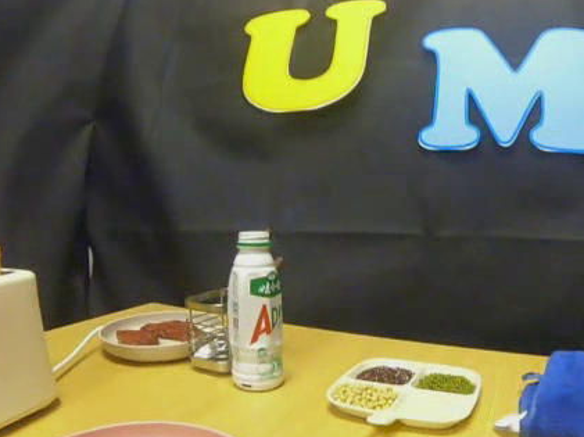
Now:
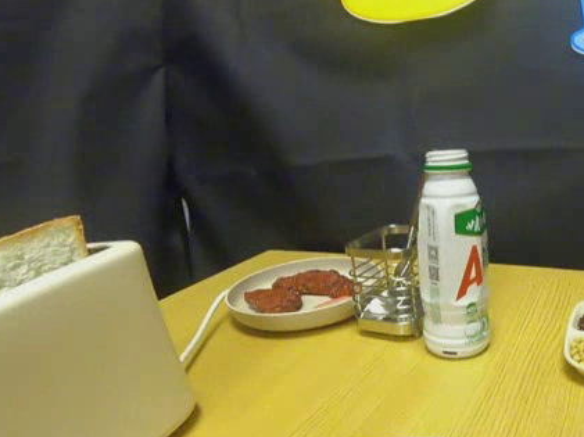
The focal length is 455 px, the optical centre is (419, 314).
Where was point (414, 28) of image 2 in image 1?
[293, 117]
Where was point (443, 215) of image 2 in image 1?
[242, 280]
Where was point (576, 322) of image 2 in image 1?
[354, 373]
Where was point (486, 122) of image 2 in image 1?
[337, 207]
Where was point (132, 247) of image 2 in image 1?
[28, 275]
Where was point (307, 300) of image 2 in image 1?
[162, 341]
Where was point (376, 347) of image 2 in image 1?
[200, 378]
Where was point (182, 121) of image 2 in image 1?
[101, 174]
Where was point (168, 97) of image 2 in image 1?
[94, 150]
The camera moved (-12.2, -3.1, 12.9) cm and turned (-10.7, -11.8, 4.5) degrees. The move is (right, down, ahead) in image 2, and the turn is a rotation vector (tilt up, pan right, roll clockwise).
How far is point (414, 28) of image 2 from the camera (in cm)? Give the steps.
In image 1: (293, 117)
Lens distortion: too large to triangulate
Depth by eye: about 61.9 cm
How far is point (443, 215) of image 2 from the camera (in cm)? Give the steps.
In image 1: (242, 280)
Lens distortion: too large to triangulate
Depth by eye: about 37.4 cm
